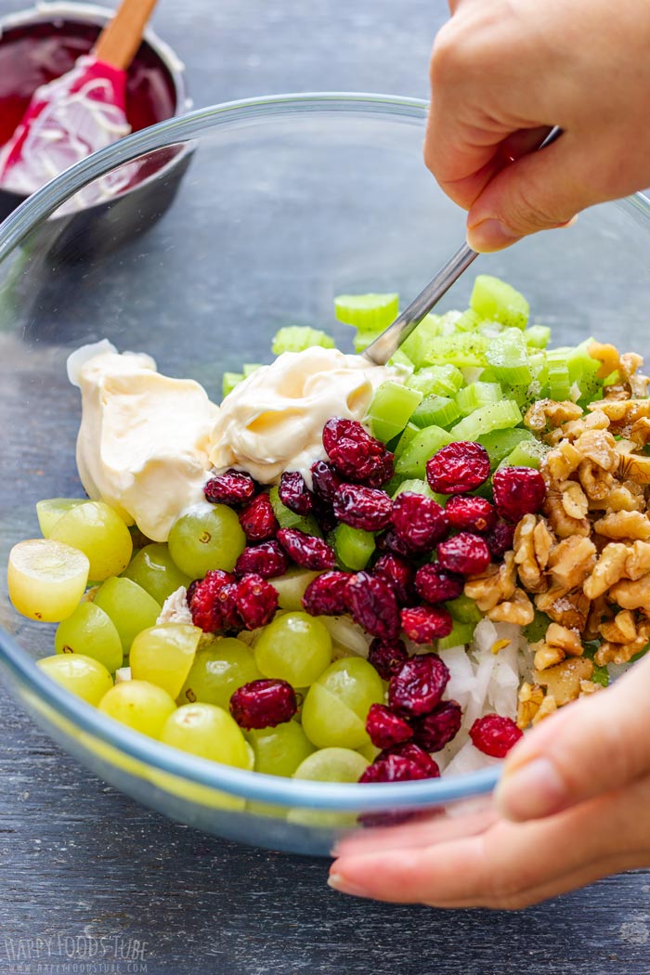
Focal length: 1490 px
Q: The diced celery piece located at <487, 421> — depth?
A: The camera sees the diced celery piece located at <487, 421> at a depth of 39.9 centimeters.
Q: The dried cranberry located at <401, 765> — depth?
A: The camera sees the dried cranberry located at <401, 765> at a depth of 35.4 centimeters.
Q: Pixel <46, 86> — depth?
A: The camera sees pixel <46, 86> at a depth of 53.8 centimeters.
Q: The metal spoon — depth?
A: The camera sees the metal spoon at a depth of 42.1 centimeters.
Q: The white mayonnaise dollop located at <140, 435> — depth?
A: The camera sees the white mayonnaise dollop located at <140, 435> at a depth of 41.5 centimeters.
